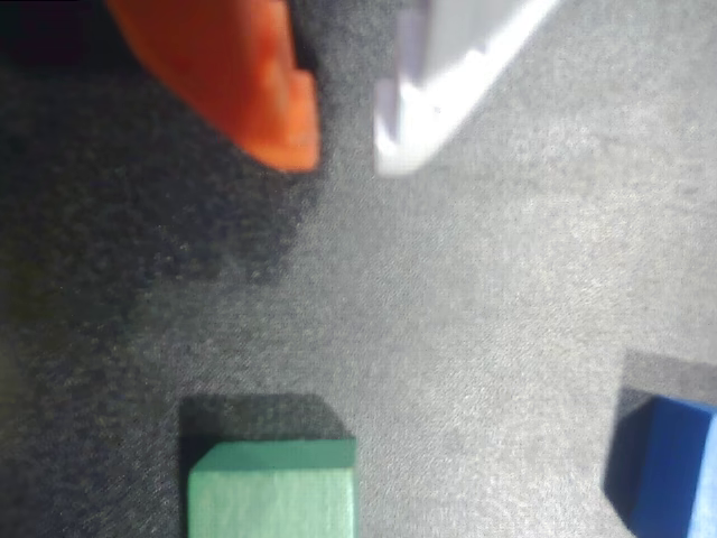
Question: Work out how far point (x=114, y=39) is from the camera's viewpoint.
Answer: 15.2 cm

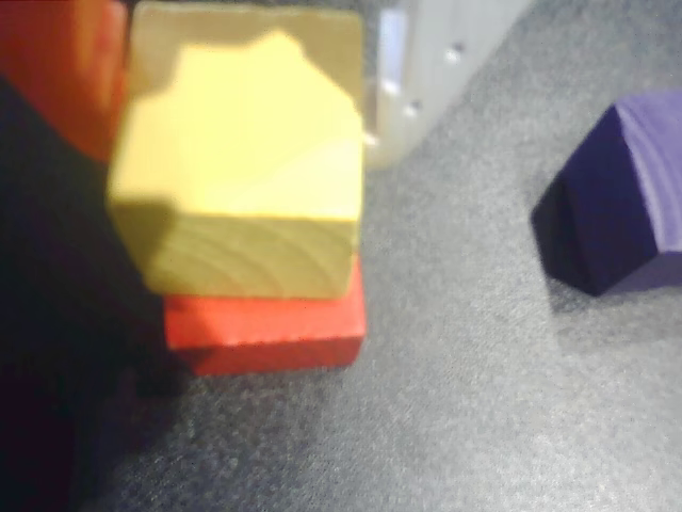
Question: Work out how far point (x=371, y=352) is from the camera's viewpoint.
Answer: 4.5 cm

